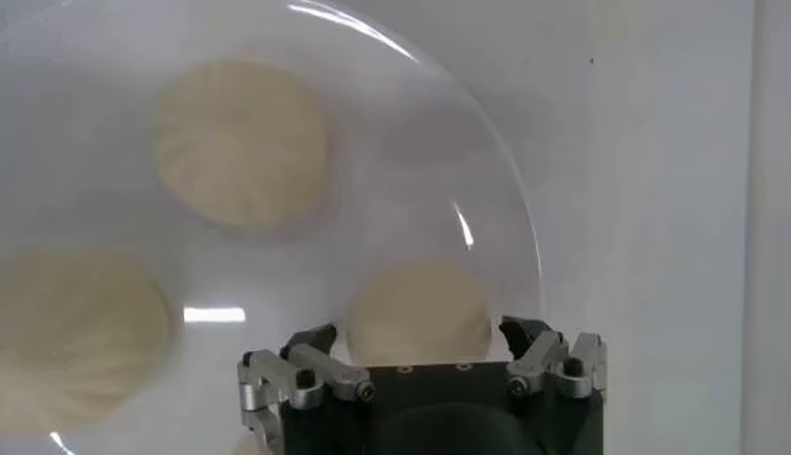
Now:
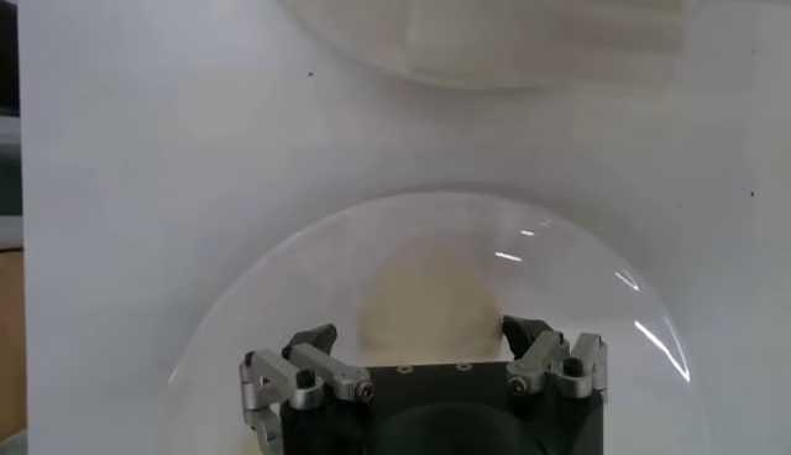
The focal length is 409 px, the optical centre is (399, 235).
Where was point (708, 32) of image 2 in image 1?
out of view
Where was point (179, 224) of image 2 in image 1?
out of view
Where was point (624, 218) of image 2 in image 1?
[477, 68]
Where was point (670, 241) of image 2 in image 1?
[522, 97]
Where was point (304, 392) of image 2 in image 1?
on the gripper
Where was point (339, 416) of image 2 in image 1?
on the gripper
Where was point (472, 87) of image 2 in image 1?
out of view
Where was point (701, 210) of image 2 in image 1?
[552, 71]
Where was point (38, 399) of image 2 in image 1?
out of view
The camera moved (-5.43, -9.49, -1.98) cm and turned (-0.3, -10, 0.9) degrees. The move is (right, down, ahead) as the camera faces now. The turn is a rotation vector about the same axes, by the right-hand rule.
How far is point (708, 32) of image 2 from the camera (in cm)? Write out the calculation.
Match in image 1: out of view, so can't triangulate
Estimated depth ≈ 26.3 cm
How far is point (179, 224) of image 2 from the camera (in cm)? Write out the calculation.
Match in image 1: out of view, so can't triangulate
Estimated depth ≈ 22.8 cm
